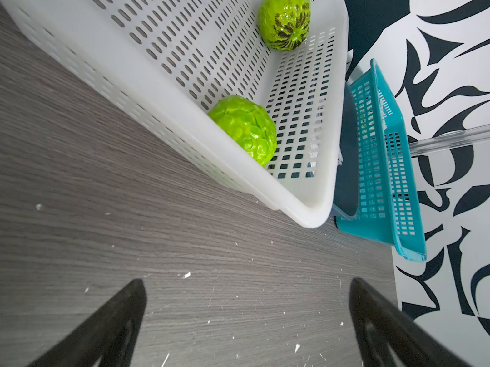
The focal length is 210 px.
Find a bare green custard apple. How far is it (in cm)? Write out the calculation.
Position in the image: (284, 10)
Opposite edges: (258, 21), (309, 21)
Apparent size = 309 - 258 = 51 px
Actual size ≈ 7.1 cm
Distance from the camera = focal length * actual size / apparent size = 210 * 7.1 / 51 = 29.2 cm
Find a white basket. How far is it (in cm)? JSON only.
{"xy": [165, 51], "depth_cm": 20.5}
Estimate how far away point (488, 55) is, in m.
0.459
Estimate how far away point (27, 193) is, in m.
0.125
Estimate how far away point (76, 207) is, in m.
0.140
